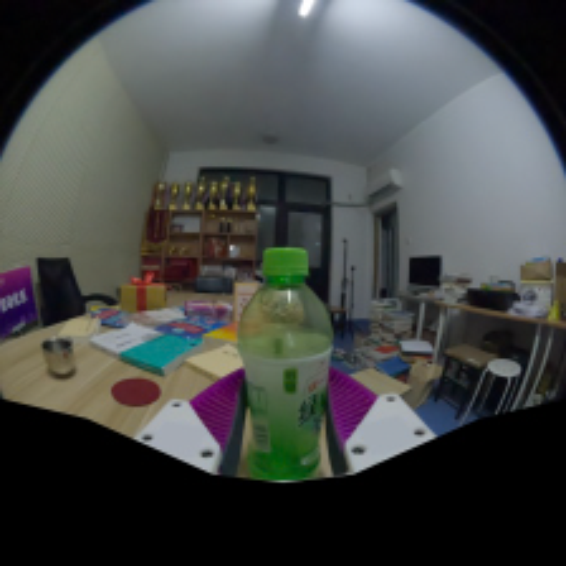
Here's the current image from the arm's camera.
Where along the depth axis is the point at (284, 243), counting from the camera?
Looks like 11.7ft.
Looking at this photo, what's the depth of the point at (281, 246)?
11.7ft.
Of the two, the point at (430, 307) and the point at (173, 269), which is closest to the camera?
I'd say the point at (430, 307).
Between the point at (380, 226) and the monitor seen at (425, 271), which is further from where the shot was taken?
The point at (380, 226), I'd say.
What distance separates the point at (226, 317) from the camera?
2.7ft, roughly.
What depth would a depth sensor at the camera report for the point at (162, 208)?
Somewhere near 9.6ft.
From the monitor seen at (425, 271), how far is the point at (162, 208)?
Roughly 12.3ft in a straight line.
